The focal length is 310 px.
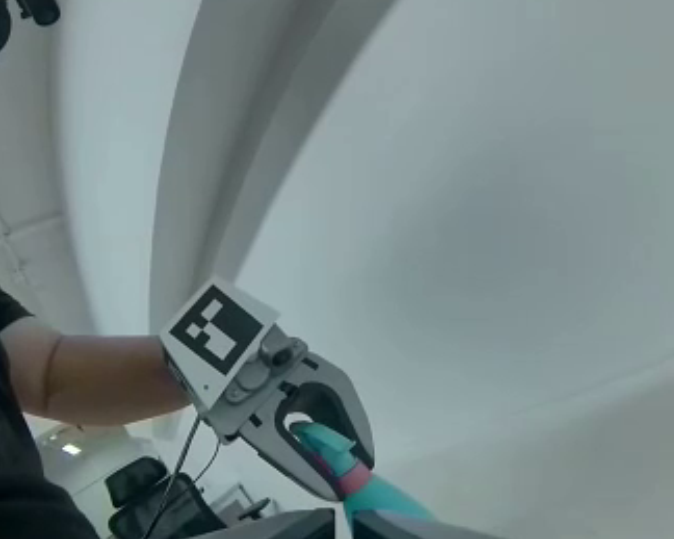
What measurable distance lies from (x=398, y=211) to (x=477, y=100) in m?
0.17

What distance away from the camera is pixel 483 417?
430mm

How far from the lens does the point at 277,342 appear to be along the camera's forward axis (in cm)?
24.1

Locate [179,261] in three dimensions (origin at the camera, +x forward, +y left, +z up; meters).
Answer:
(0.816, 0.422, 0.037)

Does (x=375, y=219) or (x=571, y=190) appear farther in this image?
(x=375, y=219)

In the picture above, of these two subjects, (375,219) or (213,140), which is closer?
(375,219)

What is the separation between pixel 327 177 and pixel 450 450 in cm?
51.7

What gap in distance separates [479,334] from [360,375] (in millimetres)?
260

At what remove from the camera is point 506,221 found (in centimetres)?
36.0

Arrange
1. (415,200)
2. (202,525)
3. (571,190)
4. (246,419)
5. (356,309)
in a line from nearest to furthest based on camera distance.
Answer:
(246,419)
(571,190)
(415,200)
(356,309)
(202,525)

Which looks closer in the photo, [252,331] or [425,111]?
[252,331]

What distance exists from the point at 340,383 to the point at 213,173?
1.864ft

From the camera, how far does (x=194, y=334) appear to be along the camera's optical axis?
0.22m

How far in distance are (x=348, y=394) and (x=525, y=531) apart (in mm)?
525

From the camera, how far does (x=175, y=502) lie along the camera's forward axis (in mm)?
1159

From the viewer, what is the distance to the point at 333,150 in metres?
0.49

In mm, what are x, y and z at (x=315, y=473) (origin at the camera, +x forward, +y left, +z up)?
(202, 17, -151)

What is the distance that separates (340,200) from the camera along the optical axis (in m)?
0.51

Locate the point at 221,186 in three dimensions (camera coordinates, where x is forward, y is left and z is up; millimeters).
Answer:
(705, 256, 194)

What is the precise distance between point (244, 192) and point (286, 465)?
57.8cm

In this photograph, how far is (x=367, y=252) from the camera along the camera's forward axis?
0.51 m

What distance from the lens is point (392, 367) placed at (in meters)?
0.53

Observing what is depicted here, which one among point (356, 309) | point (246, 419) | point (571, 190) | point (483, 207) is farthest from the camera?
point (356, 309)
